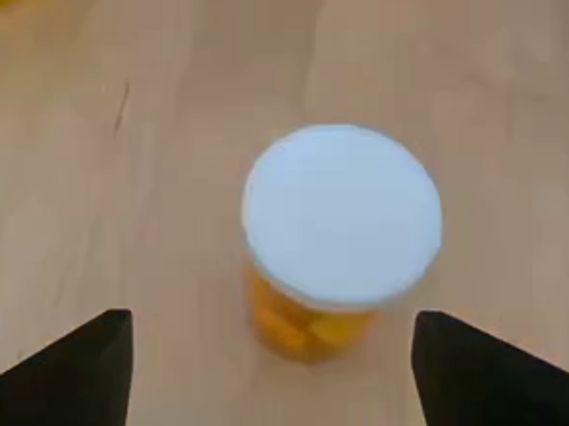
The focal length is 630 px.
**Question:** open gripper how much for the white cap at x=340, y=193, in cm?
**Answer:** Roughly 4.5 centimetres.

